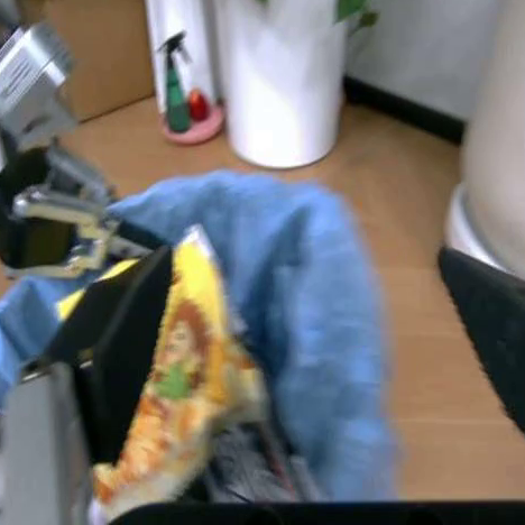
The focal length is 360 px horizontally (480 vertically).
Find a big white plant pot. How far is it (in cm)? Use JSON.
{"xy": [281, 47], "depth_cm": 89.7}
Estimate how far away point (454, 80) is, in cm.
109.0
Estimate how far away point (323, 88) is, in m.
0.983
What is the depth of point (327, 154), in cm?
111.4
